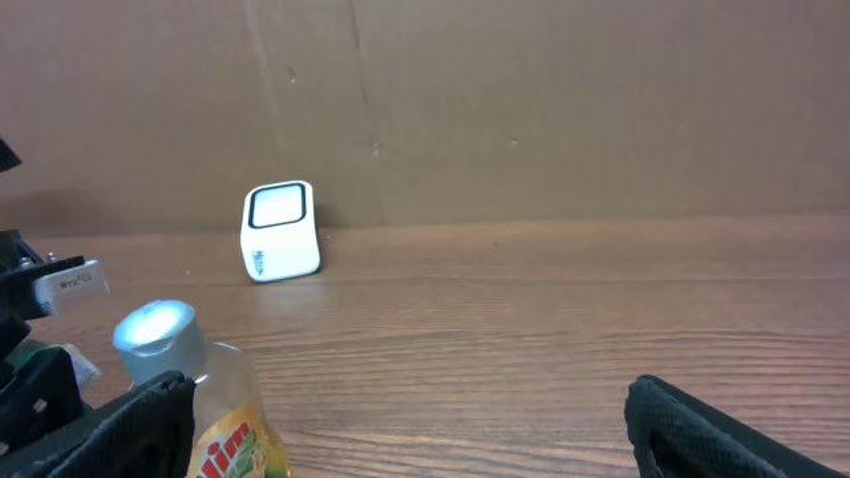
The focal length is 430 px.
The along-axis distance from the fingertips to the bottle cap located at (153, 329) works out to 78mm.
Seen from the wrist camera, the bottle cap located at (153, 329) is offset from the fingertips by 115mm to the left.
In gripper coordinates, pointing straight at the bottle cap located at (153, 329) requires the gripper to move down.
